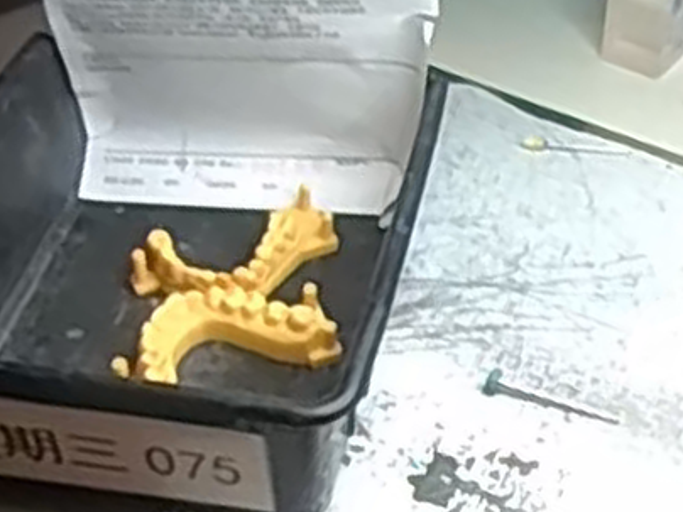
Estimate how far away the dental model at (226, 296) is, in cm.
46.5
